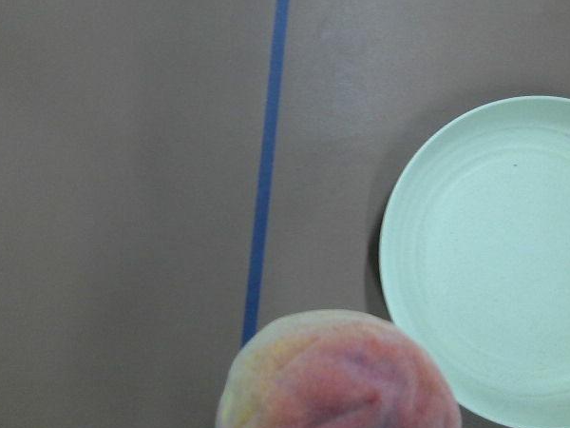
the surface at (273,97) depth value:
0.343 m.
range to the surface at (388,161):
0.337 m.
Euclidean distance the surface at (273,97) to the surface at (462,114):
0.149 m.
Distance (the surface at (38,74), the surface at (521,292)):
0.404 m.
spatial distance the surface at (482,320) to the surface at (157,99):
0.295 m.
the surface at (38,74) depth:
0.345 m.
the surface at (482,320) z distance from camera:
0.316 m.
